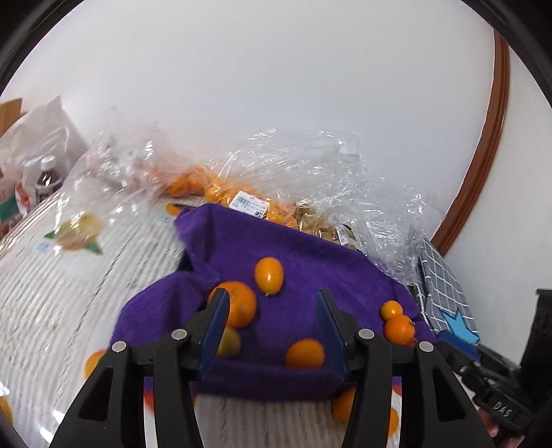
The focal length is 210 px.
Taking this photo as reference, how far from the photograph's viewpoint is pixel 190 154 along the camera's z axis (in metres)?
0.386

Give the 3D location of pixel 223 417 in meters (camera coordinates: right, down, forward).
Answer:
(-0.035, 0.125, 0.107)

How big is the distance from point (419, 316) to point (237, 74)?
1.731 feet

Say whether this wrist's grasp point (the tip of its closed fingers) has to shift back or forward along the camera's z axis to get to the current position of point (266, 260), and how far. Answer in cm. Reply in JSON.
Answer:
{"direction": "forward", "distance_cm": 9.5}

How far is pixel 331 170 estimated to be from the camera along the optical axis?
1.287 ft

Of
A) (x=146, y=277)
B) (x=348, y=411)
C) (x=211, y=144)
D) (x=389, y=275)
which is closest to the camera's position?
(x=348, y=411)

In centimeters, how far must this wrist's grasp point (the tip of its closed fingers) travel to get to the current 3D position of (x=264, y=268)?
8.9

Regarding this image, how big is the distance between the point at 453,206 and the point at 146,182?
83.0 centimetres

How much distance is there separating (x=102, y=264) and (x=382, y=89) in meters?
0.583

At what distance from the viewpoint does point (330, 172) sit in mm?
392

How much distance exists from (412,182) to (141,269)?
62.2 centimetres

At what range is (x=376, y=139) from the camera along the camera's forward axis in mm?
411

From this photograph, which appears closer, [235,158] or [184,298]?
[184,298]

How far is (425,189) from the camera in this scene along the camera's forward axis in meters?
0.491

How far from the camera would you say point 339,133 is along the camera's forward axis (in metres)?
0.306

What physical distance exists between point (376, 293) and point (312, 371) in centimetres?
23.2

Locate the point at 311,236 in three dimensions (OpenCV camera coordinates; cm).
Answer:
(5.8, -0.4, 30.9)

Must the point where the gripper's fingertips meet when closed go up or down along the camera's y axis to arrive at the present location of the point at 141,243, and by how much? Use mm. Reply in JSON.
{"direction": "up", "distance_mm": 30}

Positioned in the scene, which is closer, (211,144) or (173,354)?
(173,354)

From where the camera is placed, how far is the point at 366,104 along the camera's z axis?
36.5cm

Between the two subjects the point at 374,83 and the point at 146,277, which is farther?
the point at 374,83

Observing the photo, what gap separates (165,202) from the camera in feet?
0.958

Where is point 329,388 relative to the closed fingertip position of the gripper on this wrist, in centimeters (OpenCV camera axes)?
(4.5, 8.3, 0.2)

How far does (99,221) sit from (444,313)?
0.602 metres

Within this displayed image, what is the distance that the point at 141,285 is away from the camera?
0.551 feet

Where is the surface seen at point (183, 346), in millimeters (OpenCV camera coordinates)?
(-34, 42, 70)

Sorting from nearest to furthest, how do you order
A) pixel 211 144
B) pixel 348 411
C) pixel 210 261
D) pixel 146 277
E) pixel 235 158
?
pixel 348 411, pixel 146 277, pixel 210 261, pixel 235 158, pixel 211 144
